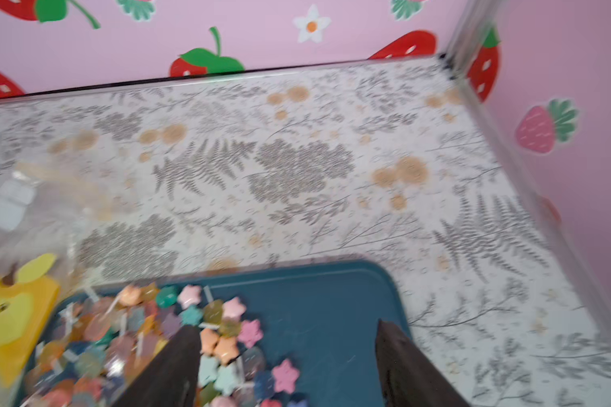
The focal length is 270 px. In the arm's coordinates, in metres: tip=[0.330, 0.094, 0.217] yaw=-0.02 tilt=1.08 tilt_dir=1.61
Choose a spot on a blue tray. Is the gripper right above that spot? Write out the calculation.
Blue tray: at (319, 306)
Where the gripper would land: (308, 372)
Gap right in the image ≈ 0.014 m
Gap up in the image ≈ 0.056 m
Image right, in the arm's axes = (cos(yaw), sin(yaw)) = (cos(-0.02), sin(-0.02)) = (1.000, -0.020)
Image up, in the arm's axes = (-sin(yaw), cos(yaw)) = (0.020, 1.000)
Move = gap right * image right + gap up * image up = 0.014 * (1.000, -0.020) + 0.056 * (0.020, 1.000) = (0.015, 0.056) m
Goal = tip + move = (0.330, 0.094) + (0.015, 0.056) = (0.345, 0.150) m
Distance to move = sqrt(0.015^2 + 0.056^2) = 0.058 m
Lined up (within 0.02 m)? 0.058 >= 0.02, so no
